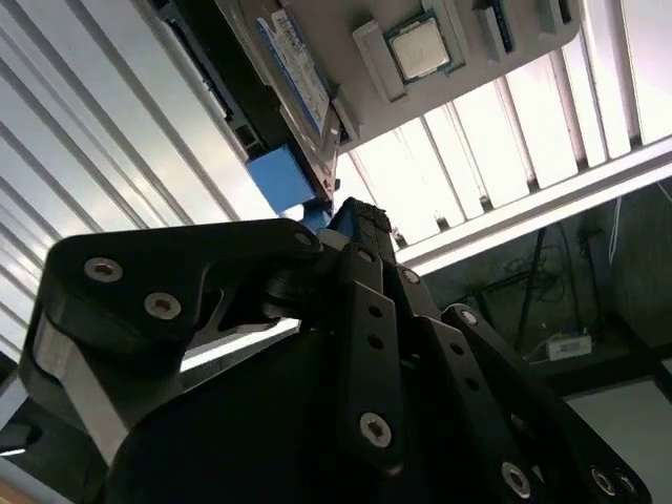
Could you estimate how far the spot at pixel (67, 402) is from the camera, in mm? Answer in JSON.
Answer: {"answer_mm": 80}
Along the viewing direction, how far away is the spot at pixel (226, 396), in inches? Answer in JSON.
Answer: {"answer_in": 2.6}
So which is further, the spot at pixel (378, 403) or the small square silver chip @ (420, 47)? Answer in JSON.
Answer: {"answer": "small square silver chip @ (420, 47)"}
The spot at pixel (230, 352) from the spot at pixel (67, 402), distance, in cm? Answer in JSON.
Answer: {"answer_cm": 39.3}
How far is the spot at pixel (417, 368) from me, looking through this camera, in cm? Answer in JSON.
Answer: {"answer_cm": 9.4}
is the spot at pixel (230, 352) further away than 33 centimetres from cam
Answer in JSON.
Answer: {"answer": true}
